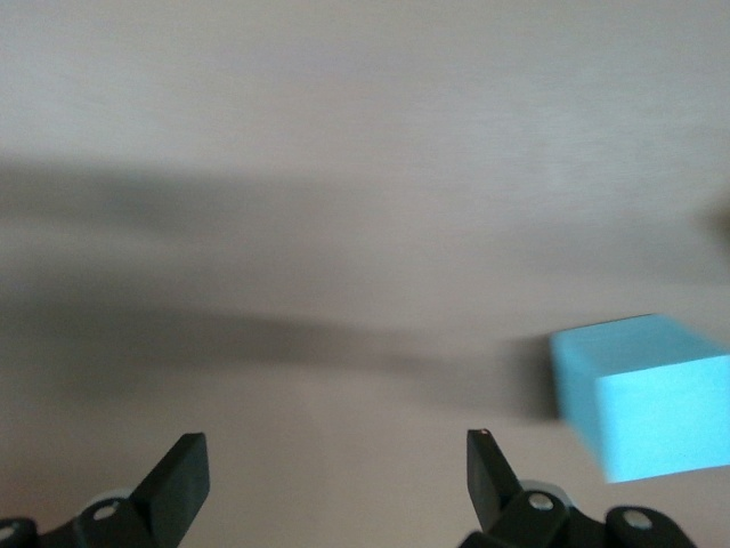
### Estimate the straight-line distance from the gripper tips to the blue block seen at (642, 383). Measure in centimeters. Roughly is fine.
15 cm

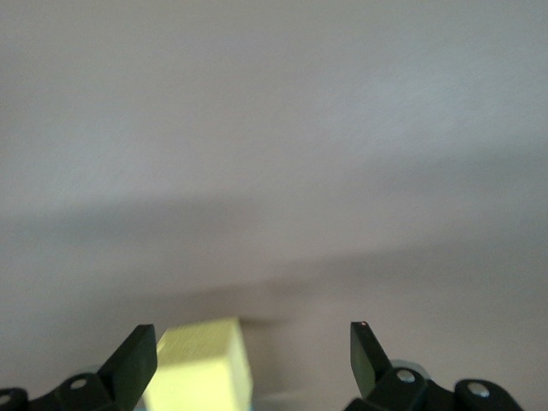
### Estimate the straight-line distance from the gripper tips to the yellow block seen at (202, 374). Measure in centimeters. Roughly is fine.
7 cm

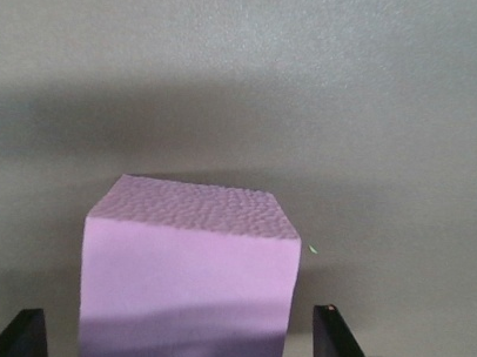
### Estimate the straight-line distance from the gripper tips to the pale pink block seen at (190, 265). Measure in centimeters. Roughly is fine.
5 cm

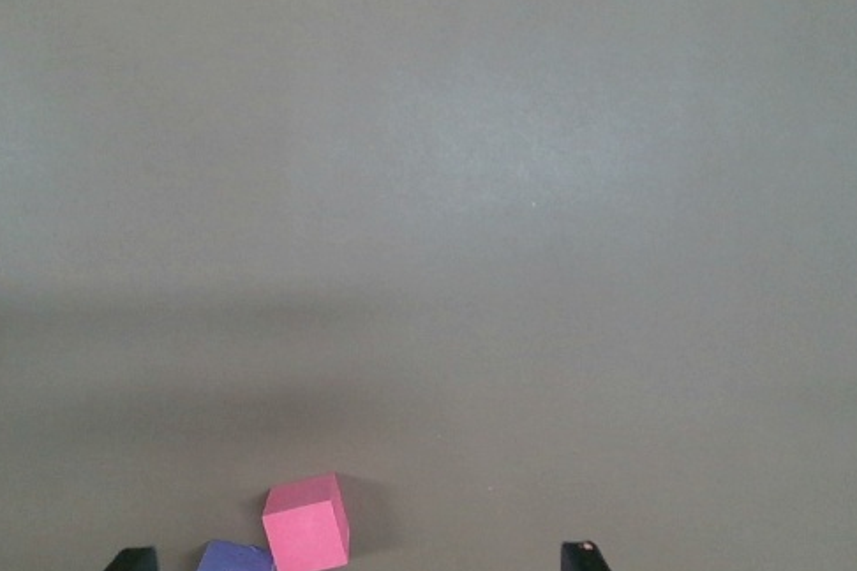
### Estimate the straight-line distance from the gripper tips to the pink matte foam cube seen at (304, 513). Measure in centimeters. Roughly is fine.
42 cm

